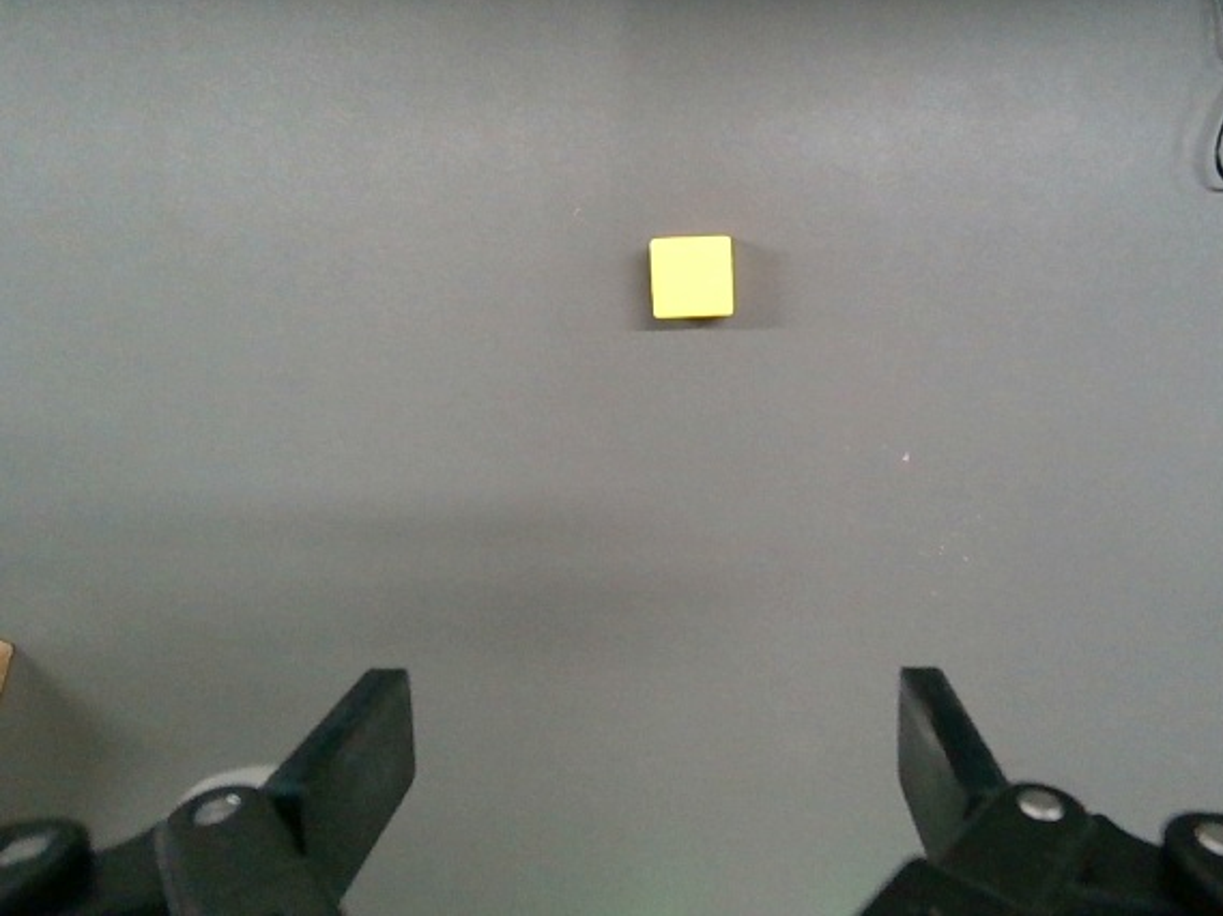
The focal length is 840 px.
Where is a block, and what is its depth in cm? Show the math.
Pixel: (691, 265)
Edge pixels: (652, 279), (732, 275)
Apparent size = √((732 - 652)² + (279 - 275)²) = 80 px
Physical size ≈ 4.9 cm
Distance = focal length × physical size / apparent size = 840 × 4.9 / 80 = 51.5 cm
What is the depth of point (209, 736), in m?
0.648
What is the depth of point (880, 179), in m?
0.554
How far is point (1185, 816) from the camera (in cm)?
9.9
